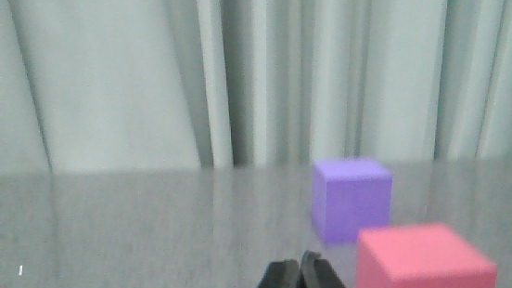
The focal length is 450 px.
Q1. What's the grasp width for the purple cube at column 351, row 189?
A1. 3 inches

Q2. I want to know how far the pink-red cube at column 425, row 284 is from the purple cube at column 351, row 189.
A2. 7 inches

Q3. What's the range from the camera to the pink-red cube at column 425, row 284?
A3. 9 inches

